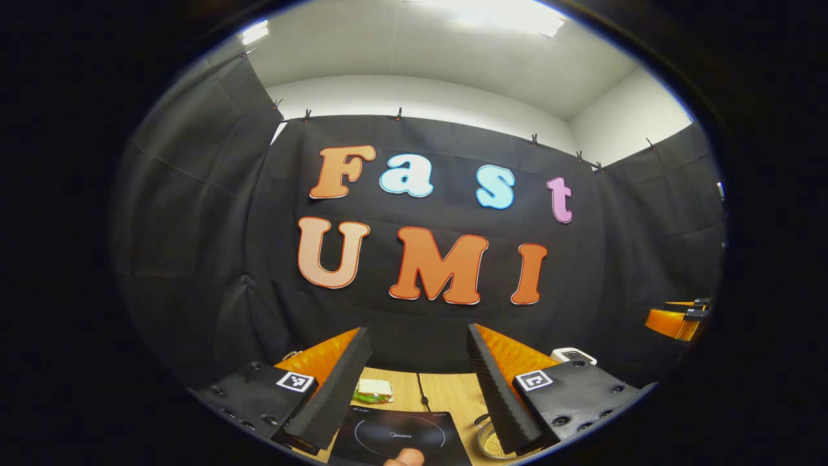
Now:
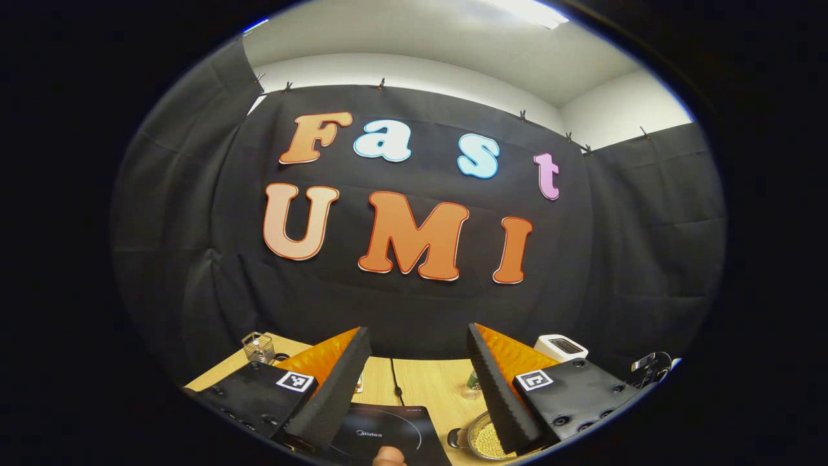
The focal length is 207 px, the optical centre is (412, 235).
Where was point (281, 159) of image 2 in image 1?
[311, 193]
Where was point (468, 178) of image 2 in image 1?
[487, 210]
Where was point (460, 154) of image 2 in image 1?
[479, 186]
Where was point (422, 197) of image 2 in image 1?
[445, 231]
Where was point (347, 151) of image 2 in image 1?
[374, 186]
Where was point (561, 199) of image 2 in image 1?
[573, 221]
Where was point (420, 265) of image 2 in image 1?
[445, 292]
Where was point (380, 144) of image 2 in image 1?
[404, 179]
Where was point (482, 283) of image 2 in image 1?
[501, 305]
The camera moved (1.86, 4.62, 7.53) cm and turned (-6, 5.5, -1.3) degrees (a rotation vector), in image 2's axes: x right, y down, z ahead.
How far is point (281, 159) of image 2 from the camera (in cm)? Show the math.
Match in image 1: (311, 193)
Lens distortion: too large to triangulate
Depth by eye ≈ 65.2 cm
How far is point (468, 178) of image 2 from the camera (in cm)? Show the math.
Match in image 1: (487, 210)
Lens distortion: too large to triangulate
Depth by eye ≈ 72.4 cm
